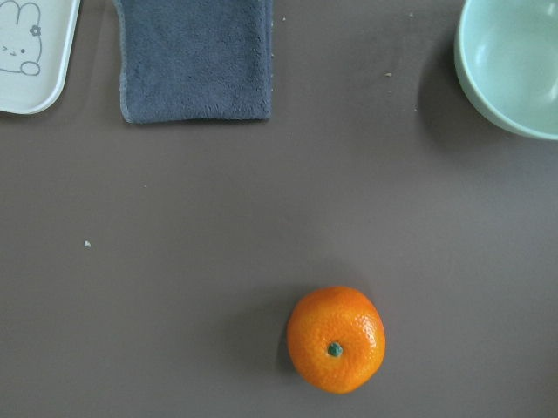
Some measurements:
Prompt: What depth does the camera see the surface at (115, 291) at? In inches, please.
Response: 13.6 inches

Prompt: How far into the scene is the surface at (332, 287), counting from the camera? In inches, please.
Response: 11.9 inches

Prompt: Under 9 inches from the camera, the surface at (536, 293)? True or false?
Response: False

